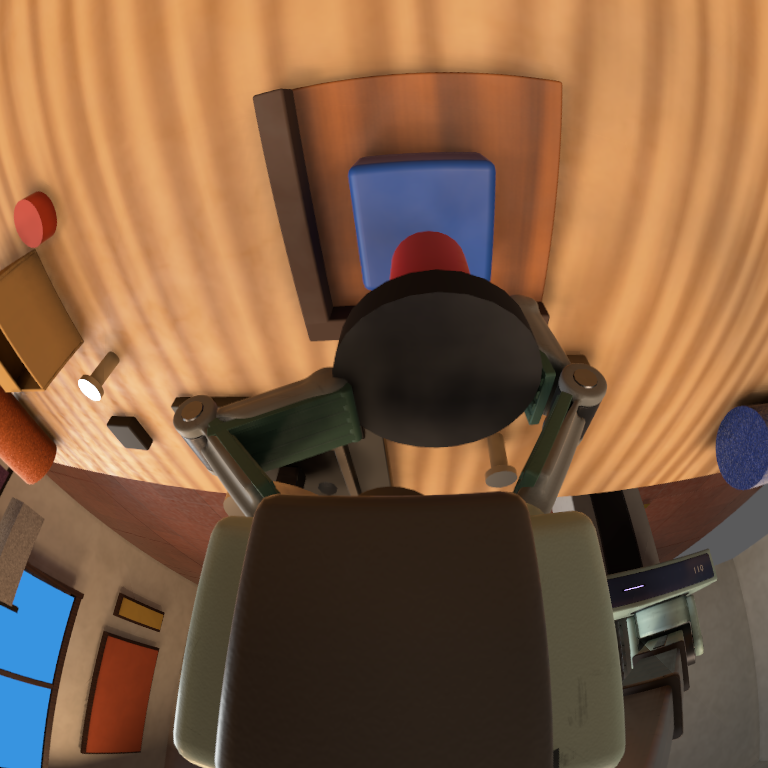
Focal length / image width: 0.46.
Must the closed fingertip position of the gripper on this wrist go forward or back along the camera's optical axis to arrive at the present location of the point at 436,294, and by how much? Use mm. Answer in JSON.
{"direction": "back", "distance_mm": 55}

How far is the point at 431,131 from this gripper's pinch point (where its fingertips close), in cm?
14.8

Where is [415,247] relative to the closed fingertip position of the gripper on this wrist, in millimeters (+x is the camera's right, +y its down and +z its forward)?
(5, -34, -2)

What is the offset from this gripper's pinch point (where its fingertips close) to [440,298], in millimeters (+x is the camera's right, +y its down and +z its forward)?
(5, 0, -55)

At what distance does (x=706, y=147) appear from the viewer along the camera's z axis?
152 millimetres

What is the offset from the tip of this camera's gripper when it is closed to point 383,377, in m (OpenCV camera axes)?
(-0.008, 0.018, -0.036)

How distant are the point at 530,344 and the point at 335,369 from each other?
0.174 feet

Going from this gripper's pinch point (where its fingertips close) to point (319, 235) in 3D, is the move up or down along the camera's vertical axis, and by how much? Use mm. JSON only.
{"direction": "up", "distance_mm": 87}

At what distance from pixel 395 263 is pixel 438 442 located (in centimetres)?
7.2

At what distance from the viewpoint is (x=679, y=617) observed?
481mm

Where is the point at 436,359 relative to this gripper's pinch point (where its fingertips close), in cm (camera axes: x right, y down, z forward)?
(0.6, 1.4, -4.2)

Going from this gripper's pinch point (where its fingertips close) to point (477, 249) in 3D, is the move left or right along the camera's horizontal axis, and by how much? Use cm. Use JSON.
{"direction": "right", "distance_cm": 4.7}

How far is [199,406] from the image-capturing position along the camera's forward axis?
3.80 inches

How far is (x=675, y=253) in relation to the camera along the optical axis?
0.222m

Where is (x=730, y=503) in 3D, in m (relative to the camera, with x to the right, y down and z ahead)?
(3.615, 1.247, 2.305)

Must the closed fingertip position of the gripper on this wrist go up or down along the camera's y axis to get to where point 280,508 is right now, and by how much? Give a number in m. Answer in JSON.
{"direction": "down", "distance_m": 0.034}

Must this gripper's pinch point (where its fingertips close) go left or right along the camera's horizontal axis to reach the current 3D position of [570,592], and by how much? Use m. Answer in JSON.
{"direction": "right", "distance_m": 0.021}

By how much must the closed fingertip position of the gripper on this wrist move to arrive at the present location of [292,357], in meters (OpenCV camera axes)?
(-0.097, -0.006, 0.206)

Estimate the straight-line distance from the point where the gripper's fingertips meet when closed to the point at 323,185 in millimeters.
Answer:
147

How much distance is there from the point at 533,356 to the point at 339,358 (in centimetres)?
5.2
